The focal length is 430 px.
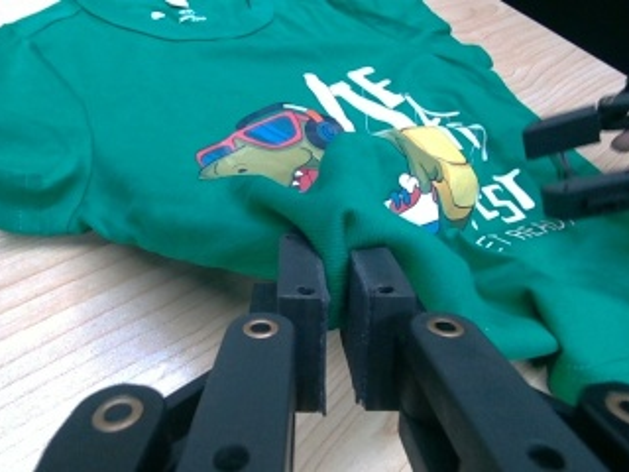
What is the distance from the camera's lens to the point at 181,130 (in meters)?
0.231

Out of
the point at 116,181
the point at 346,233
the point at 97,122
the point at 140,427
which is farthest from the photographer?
the point at 97,122

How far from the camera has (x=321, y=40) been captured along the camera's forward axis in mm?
331

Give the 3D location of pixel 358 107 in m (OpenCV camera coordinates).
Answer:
(0.029, -0.086, 0.289)

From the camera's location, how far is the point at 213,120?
0.245 m

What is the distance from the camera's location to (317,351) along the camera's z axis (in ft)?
0.260

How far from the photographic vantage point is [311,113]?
0.273 meters

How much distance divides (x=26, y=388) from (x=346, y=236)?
0.419 feet

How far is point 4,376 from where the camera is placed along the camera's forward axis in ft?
0.463

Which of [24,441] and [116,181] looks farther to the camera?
[116,181]

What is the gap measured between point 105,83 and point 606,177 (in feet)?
0.886

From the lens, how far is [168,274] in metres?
0.182

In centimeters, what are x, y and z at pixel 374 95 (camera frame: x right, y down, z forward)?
(4.1, -9.9, 30.3)

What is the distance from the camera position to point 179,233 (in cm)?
15.3

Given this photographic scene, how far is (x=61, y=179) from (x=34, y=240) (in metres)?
0.030

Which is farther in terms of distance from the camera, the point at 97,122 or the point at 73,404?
the point at 97,122

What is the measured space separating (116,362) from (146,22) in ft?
0.781

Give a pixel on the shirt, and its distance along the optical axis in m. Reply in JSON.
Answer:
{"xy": [160, 118], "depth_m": 0.232}
